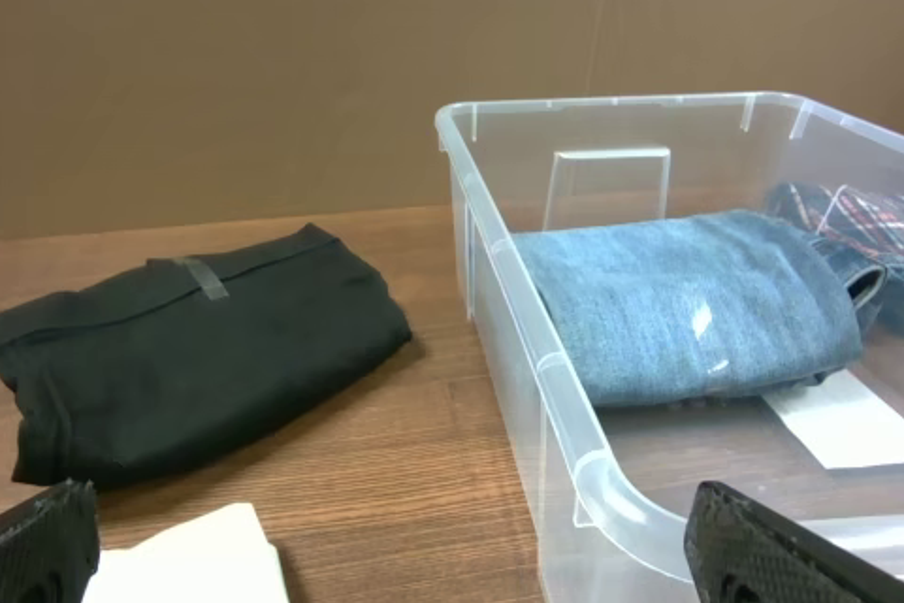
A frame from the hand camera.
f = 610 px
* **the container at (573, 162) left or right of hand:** Right.
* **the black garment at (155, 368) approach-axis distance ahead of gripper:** 9 inches.
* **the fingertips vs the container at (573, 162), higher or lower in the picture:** Lower.
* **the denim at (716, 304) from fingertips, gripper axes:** Right 7 inches, down 3 inches and forward 9 inches.
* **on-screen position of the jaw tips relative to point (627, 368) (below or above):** Below.
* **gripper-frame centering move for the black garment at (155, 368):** Left 5 inches and down 5 inches.
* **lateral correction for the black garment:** Left.
